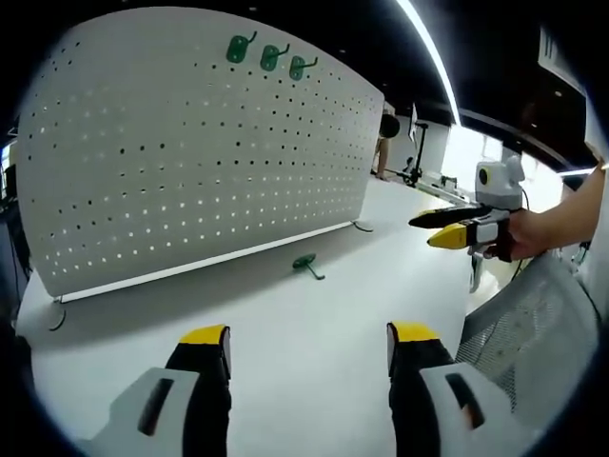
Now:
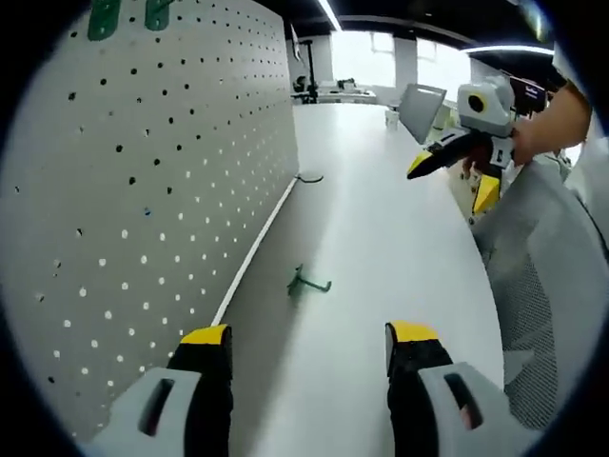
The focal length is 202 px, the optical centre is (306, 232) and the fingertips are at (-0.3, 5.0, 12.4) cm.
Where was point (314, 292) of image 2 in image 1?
[310, 276]
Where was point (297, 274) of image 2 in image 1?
[307, 261]
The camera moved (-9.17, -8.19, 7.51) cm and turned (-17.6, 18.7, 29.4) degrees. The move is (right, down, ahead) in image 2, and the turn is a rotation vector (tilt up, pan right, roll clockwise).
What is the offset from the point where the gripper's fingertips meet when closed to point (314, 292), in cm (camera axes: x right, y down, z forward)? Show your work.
Match in image 1: (310, 276)
Lens distortion: small
Without the rotation = (310, 276) rotated by (17.6, -18.7, -29.4) degrees = (251, 225)
Disparity in y = 225 - 292 = -67 px
Pixels from centre = 225 - 232 = -7 px
Depth = (focal length × move down - pixels from centre × move ahead) / disparity = (202 × (-8.19) - (-7) × 7.51) / (-67) = (-1654.38 - (-52.57)) / (-67) = -1601.81 / (-67) = 23.9 cm
Right of the camera ≈ 0.9 cm
Down from the camera ≈ 7.3 cm
Offset = (right, down, depth) - fingertips = (0.9, 7.3, 23.9) - (-0.3, 5.0, 12.4) = (1.2, 2.3, 11.5) cm
Between the fingers? no
